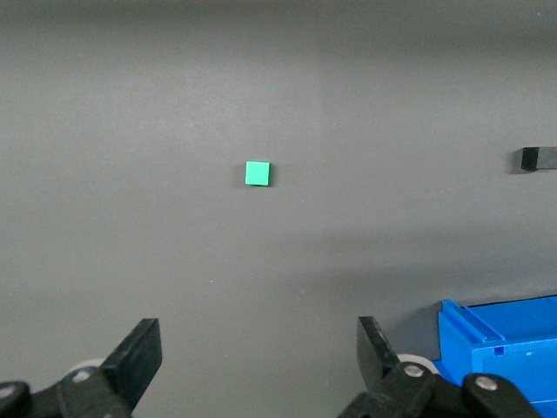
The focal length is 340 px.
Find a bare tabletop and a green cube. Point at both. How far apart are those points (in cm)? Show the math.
Bare tabletop: pixel (130, 131), depth ≈ 54.8 cm
Green cube: pixel (258, 174), depth ≈ 52.9 cm
Offset across the image ≈ 22.2 cm
Depth offset = 54.8 − 52.9 = 1.9 cm
Distance = √(offset across the image² + depth offset²) = √(22.2² + 1.9²) = 22.3 cm
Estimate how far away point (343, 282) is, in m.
0.586
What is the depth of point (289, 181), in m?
0.559
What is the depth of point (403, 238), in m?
0.572
